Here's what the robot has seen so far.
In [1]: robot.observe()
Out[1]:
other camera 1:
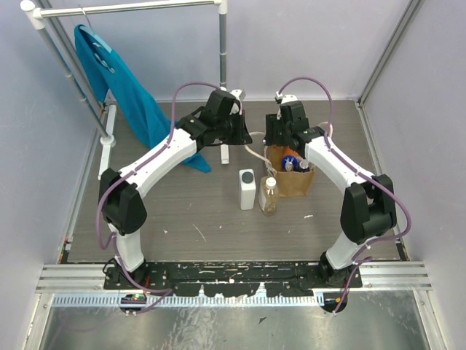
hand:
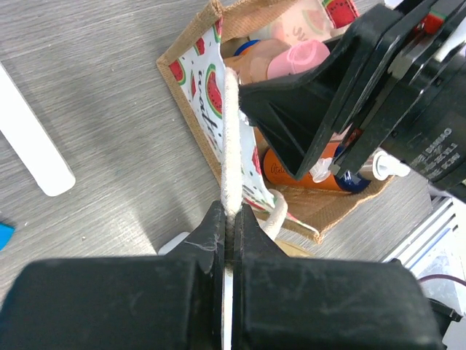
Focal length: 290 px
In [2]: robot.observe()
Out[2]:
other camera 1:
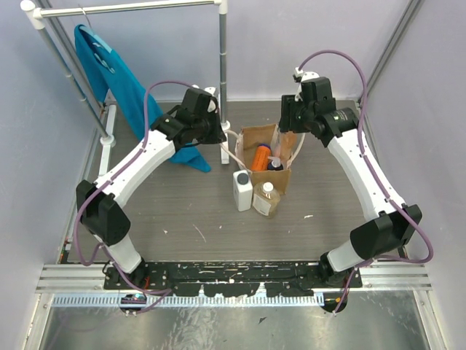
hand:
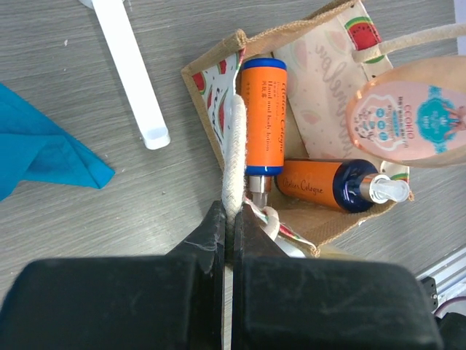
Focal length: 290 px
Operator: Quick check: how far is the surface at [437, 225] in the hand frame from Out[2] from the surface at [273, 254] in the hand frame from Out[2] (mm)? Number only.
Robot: 611
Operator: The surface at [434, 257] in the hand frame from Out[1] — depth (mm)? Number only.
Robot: 609
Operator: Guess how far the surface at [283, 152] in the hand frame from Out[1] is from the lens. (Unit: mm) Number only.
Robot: 187
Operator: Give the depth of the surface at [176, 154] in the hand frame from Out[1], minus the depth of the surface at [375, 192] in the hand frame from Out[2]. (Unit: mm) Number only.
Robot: 82
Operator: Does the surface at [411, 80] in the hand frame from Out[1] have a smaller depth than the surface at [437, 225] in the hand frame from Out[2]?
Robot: yes
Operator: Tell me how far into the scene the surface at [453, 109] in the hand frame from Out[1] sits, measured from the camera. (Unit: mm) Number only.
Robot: 124
